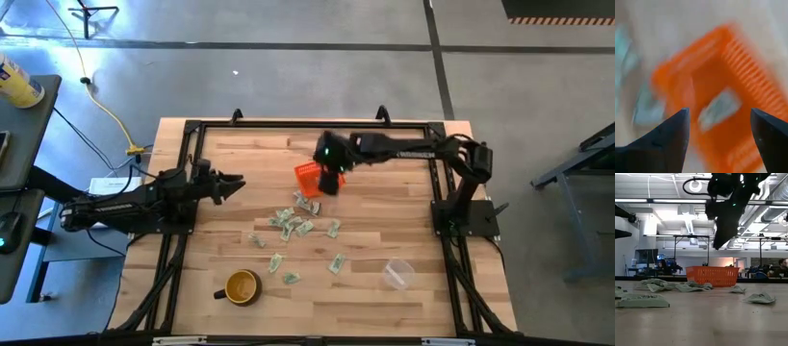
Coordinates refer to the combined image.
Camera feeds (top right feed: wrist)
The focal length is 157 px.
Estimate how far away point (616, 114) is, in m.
0.214
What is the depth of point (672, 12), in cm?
23.6
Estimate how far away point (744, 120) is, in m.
0.224
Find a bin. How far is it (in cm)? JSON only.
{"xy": [743, 81], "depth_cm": 22.4}
